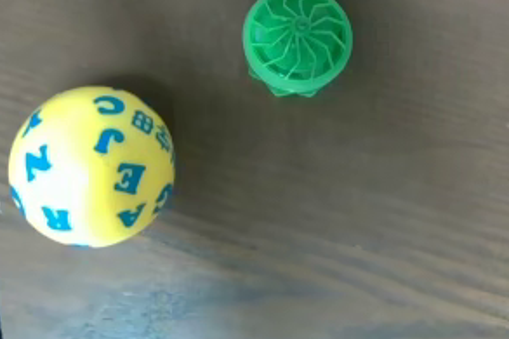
[INFO] the yellow ball width, estimated (centimeters): 6.2
[INFO] direct distance the yellow ball at pixel (x=91, y=159)–the green toy at pixel (x=296, y=25) (centimeters): 11.2
